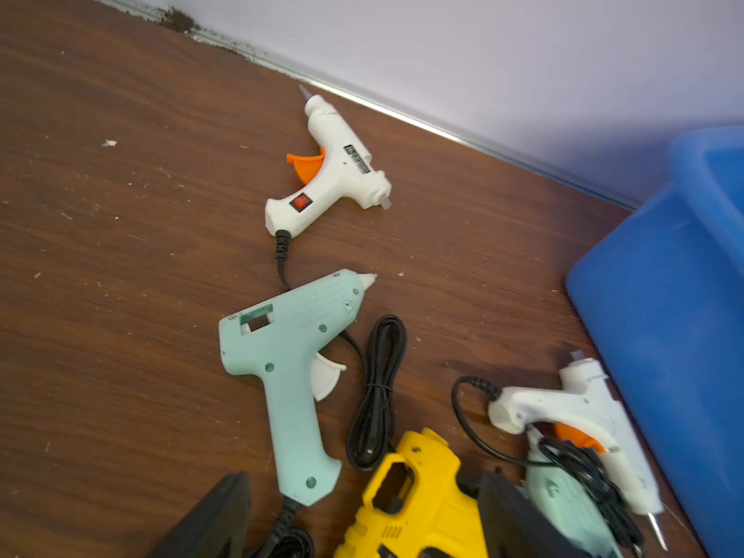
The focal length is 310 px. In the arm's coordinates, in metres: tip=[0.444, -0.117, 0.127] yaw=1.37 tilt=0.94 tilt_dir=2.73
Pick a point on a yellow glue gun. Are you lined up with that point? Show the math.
Yellow glue gun: pixel (414, 502)
Where the gripper would land if lowered straight down: (317, 471)
Error right in the picture: about 0.052 m
Error up in the picture: about -0.015 m
Picture right, in the arm's axes = (cos(yaw), sin(yaw)) = (cos(1.37), sin(1.37)) = (0.199, 0.980)
Picture up, in the arm's axes = (-sin(yaw), cos(yaw)) = (-0.980, 0.199)
Move = error right * picture right + error up * picture up = 0.052 * (0.199, 0.980) + (-0.015) * (-0.980, 0.199) = (0.025, 0.048) m
Target = tip + move = (0.444, -0.117) + (0.025, 0.048) = (0.469, -0.069) m
Length of the move = sqrt(0.025^2 + 0.048^2) = 0.054 m
Lined up (within 0.02 m)? 0.054 >= 0.02, so no
